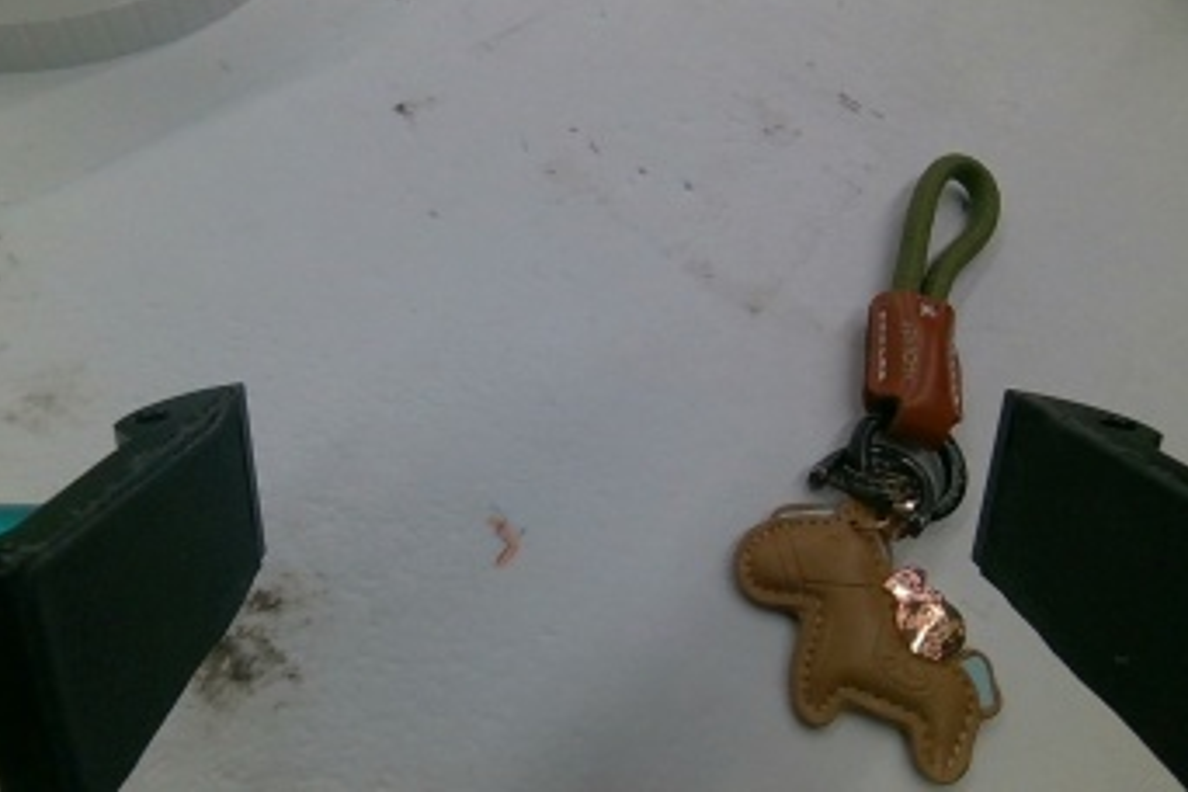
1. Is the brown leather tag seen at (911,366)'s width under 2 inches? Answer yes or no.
Yes.
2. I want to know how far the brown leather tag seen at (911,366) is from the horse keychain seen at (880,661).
2.7 inches.
